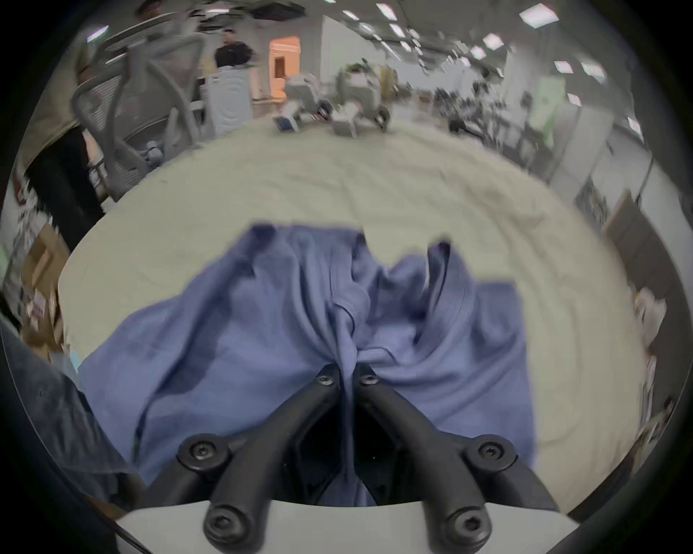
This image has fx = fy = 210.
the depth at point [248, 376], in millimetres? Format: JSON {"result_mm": 104}
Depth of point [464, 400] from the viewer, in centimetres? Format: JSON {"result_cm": 10.1}
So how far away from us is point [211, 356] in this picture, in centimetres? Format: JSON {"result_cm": 10.7}
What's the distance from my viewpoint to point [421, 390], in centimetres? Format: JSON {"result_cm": 10.7}
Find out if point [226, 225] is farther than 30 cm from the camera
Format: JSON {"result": false}
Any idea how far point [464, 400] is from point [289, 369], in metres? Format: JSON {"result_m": 0.111}
